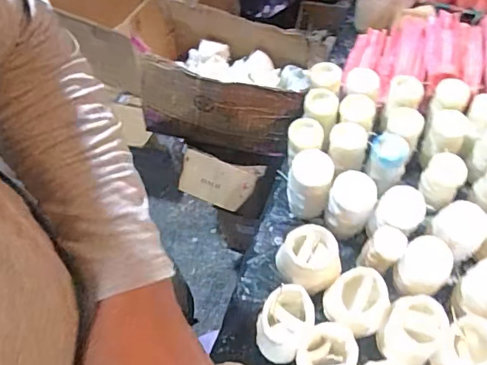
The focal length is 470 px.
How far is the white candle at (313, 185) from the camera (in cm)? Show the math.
Edge pixels: (317, 149), (300, 219)
True size ≈ 10.6 cm
Apparent size = √((317 − 300)² + (219 − 149)²) = 72 px
Distance = focal length × true size / apparent size = 470 × 10.6 / 72 = 69.2 cm
